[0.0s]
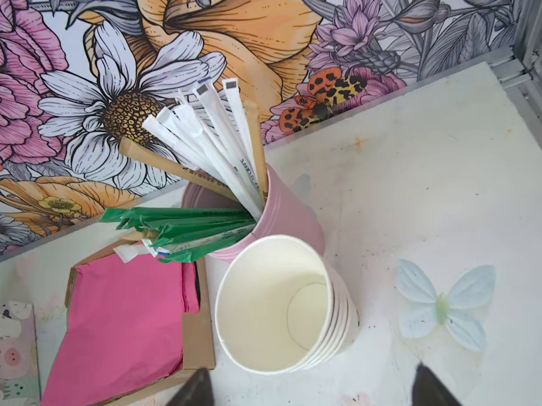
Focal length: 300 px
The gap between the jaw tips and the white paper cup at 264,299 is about 18.3 centimeters.
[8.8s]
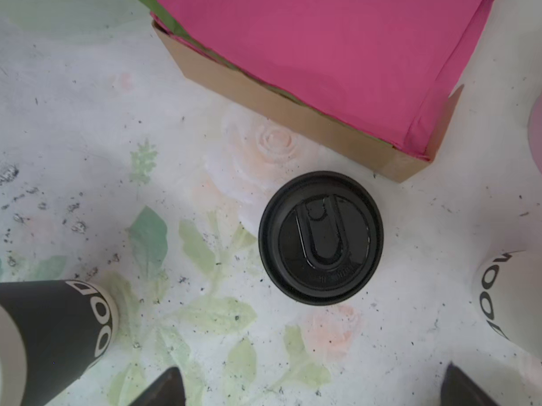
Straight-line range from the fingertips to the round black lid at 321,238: 12.0 centimeters.
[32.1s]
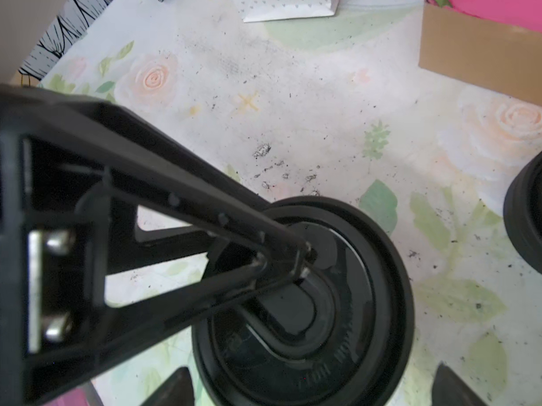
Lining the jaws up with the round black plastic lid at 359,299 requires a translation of 1.5 centimeters to the right and 1.5 centimeters up.
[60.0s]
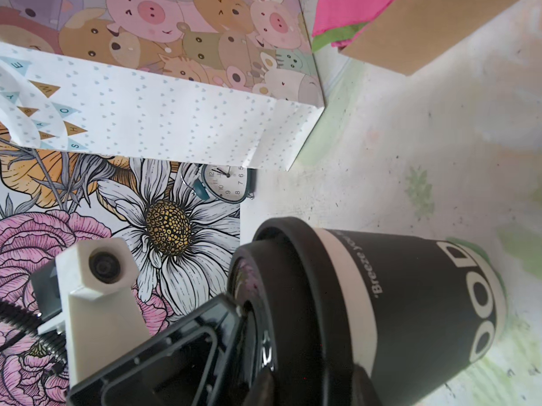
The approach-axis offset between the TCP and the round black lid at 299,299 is 1.3 centimeters.
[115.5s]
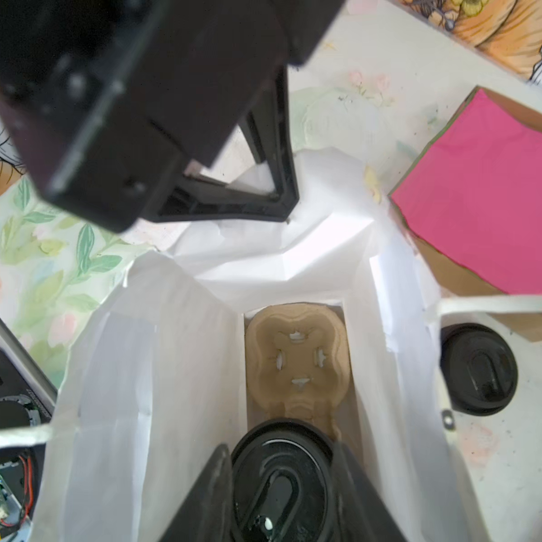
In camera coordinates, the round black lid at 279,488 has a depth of 19.9 centimeters.
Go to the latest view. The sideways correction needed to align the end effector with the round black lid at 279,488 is 0.3 centimeters to the left.
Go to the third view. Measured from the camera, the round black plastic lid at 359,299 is 10.3 centimeters away.
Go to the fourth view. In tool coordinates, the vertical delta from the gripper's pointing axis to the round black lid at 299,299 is 1.8 centimeters up.
